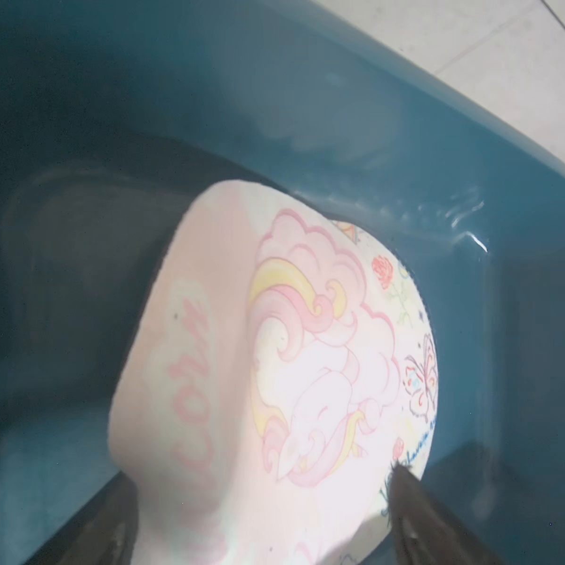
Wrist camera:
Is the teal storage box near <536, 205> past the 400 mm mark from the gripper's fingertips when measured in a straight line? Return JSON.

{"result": false}

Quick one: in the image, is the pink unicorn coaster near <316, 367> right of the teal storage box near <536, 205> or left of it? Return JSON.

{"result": "left"}

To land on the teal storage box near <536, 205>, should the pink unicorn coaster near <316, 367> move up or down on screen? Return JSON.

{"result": "up"}

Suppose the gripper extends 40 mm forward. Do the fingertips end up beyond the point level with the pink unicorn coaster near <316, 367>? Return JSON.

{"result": false}

